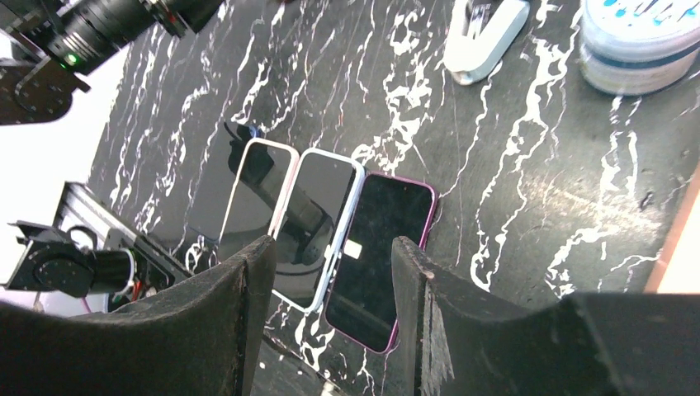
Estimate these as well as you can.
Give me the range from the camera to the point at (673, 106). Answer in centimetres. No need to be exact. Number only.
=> 22
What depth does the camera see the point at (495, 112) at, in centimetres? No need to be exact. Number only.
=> 28
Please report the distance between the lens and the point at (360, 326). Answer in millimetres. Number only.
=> 309
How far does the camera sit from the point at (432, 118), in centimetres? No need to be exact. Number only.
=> 31
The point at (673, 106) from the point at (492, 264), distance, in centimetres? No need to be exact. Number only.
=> 15
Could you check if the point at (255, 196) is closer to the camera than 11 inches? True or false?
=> False
